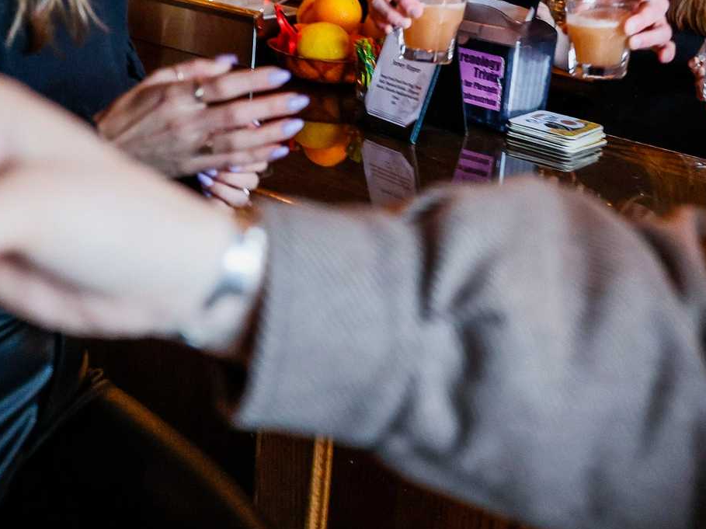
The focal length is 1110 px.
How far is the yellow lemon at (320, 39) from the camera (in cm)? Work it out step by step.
Edges: (297, 41), (350, 41)
Real size ≈ 11.8 cm
Size in pixels = 350 - 297 = 53 px
Depth = focal length · real size / size in pixels = 1110 · 11.8 / 53 = 247.1 cm
